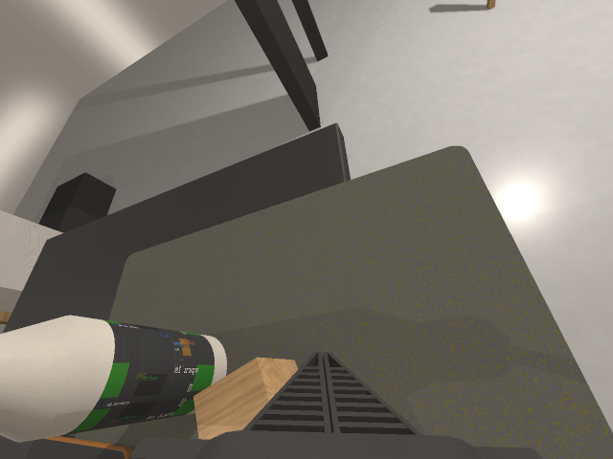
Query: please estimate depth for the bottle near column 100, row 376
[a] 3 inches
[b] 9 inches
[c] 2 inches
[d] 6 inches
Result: [d] 6 inches
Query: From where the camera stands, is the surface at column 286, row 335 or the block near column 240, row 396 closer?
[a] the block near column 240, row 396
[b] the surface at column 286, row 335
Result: [a] the block near column 240, row 396
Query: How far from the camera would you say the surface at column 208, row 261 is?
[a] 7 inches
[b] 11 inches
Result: [b] 11 inches
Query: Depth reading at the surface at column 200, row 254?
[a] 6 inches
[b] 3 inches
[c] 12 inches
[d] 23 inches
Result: [c] 12 inches
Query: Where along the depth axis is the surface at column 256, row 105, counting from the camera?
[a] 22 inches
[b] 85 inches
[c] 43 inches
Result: [b] 85 inches
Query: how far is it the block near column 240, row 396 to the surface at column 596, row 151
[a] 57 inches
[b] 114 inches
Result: [a] 57 inches
